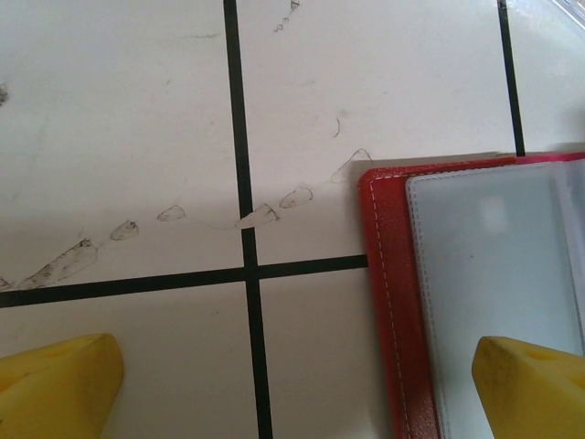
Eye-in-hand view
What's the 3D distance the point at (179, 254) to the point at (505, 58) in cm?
~13.2cm
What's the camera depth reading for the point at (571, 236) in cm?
~12.3cm
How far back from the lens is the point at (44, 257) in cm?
~9.2cm
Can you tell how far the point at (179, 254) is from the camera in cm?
~10.0cm
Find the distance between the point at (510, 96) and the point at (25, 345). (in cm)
~16.9cm
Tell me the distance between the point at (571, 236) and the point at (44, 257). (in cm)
~16.3cm
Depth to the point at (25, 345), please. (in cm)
~9.0cm
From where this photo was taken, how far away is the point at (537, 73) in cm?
~13.3cm
